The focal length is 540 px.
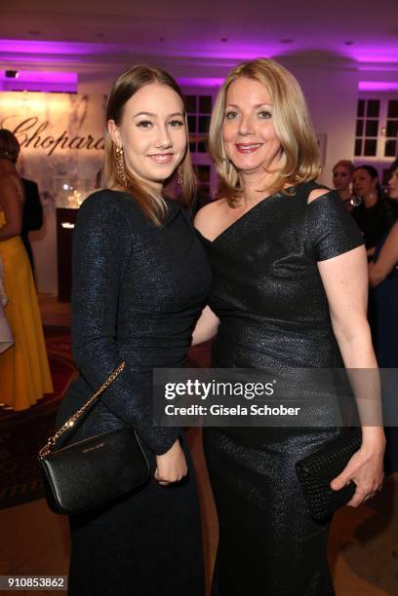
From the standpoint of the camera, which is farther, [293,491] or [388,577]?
[388,577]

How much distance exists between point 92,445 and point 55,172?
7.77 m

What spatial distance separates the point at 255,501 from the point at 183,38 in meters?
7.34

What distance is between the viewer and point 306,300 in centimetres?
149

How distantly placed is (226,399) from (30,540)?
4.99 feet

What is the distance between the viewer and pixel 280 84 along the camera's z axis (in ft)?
5.00

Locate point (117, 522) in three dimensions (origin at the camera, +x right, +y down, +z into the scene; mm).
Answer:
(-222, 612, 1468)

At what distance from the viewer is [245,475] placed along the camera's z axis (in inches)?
62.6

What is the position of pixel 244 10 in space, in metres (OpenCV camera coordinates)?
(0.53, -3.36, 6.29)

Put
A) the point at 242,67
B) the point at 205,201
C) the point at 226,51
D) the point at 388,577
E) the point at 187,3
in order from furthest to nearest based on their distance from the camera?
the point at 226,51 → the point at 187,3 → the point at 205,201 → the point at 388,577 → the point at 242,67

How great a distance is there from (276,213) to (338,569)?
1.72 m

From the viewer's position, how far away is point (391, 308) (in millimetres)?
3084

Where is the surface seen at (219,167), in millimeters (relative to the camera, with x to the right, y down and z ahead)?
(71, -445, 1830)

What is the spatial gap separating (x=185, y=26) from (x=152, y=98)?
20.5 ft

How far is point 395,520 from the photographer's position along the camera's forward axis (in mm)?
2779

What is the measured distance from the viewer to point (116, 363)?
1.33 meters

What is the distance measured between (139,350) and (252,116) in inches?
29.4

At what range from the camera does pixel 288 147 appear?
155 cm

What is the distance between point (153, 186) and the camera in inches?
62.4

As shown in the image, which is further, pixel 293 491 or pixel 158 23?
pixel 158 23

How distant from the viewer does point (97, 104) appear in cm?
823

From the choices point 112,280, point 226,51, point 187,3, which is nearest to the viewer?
point 112,280
